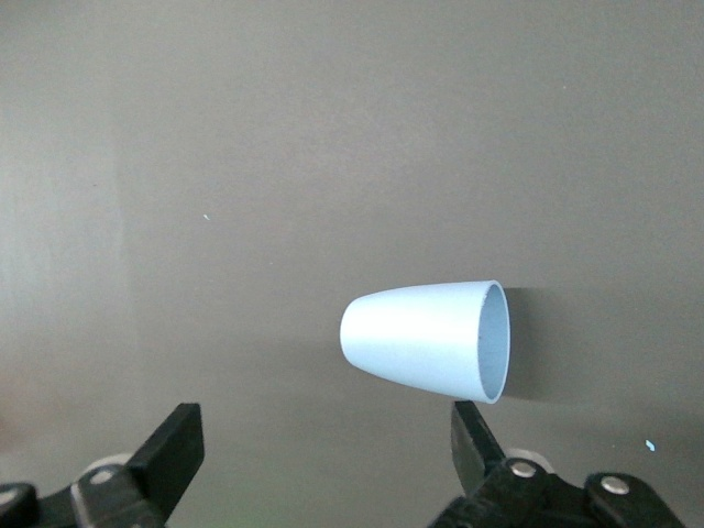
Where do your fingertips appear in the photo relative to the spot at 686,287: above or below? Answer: below
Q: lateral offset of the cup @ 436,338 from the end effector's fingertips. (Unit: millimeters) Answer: 59 millimeters to the right
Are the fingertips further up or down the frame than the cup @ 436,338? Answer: down
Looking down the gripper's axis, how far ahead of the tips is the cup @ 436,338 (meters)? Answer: around 0.095 meters
